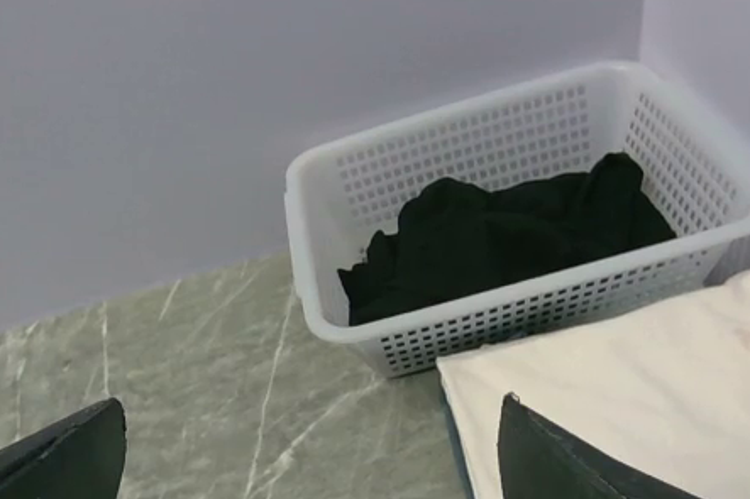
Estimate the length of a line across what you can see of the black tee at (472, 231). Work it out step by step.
Real size ≈ 26.8 cm
Endpoints: (354, 264), (640, 186)
Size in pixels = √((640 − 354)² + (264 − 186)²) = 296 px
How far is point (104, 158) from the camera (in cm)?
64.6
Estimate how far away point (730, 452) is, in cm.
40.3
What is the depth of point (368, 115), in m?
0.65
